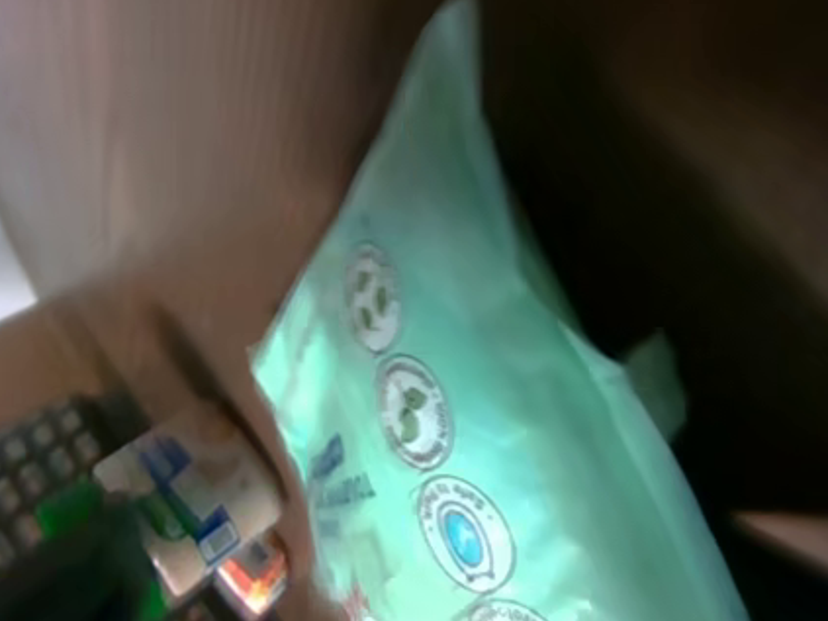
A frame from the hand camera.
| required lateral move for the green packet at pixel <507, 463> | Right |
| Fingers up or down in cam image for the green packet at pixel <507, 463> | Up |
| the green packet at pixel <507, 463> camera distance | 7 cm |
